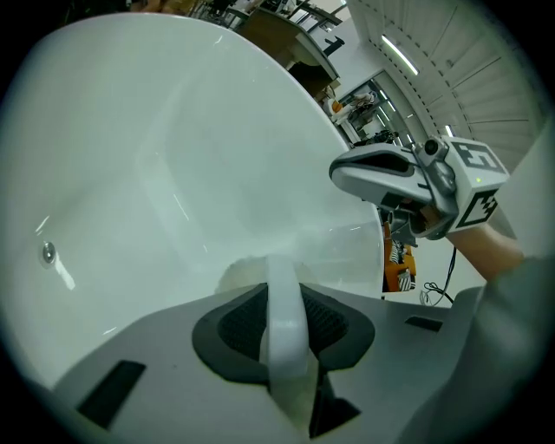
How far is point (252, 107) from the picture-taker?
8.90 inches

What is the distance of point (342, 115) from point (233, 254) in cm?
413.3

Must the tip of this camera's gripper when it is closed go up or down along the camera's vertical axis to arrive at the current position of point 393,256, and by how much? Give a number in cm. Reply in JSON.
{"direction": "down", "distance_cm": 57.3}

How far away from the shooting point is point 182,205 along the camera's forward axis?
368 millimetres

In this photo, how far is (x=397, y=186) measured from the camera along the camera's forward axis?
85 mm

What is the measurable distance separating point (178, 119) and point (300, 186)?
427 millimetres

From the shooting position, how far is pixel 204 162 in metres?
0.305

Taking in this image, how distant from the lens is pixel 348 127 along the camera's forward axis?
327.9 cm

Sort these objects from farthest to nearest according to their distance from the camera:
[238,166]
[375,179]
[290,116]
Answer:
[238,166], [290,116], [375,179]

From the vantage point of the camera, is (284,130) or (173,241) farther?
(173,241)

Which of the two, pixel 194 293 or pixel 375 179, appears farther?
pixel 194 293

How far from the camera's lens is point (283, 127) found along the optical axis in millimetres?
229

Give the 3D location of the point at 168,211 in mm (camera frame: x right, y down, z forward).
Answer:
(-356, -34, 352)

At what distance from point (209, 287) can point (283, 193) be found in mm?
366

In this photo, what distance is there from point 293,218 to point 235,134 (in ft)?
0.769

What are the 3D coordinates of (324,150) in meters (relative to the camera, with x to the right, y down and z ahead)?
(0.085, -0.132, 0.218)

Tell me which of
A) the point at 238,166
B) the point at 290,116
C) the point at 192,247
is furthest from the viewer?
the point at 192,247

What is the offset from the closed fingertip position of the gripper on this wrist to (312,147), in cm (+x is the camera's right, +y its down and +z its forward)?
(5.6, -19.4, 11.6)

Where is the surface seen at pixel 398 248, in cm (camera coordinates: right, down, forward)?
(236.6, 53.0, 203.8)

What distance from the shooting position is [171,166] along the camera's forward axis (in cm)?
34.9

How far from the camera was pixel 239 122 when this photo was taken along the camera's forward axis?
9.68 inches

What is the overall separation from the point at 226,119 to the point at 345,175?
304 millimetres

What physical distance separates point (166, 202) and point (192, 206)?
0.101 meters

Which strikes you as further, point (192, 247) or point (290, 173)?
point (192, 247)

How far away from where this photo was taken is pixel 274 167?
0.872 ft

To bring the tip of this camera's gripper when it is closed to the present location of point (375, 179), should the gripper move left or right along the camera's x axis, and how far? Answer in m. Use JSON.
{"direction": "right", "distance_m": 0.075}

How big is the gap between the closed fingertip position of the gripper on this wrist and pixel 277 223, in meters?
0.203
